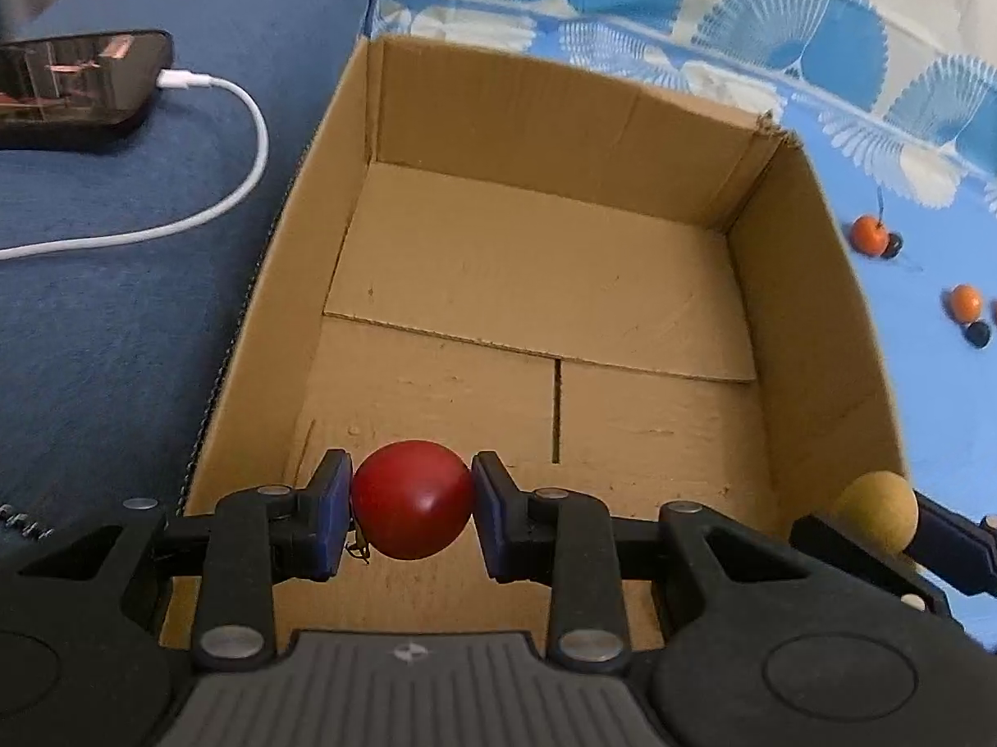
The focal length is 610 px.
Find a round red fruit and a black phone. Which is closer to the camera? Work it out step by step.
Round red fruit: at (411, 493), depth: about 12.9 cm
Black phone: at (78, 93), depth: about 22.1 cm
Comparison: 12.9 < 22.1
Closer: round red fruit
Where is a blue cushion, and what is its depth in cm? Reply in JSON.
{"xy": [51, 389], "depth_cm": 18.3}
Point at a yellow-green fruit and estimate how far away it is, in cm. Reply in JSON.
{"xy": [880, 507], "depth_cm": 12.1}
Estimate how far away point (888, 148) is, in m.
0.554
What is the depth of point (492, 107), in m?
0.363
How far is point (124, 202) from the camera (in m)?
0.219
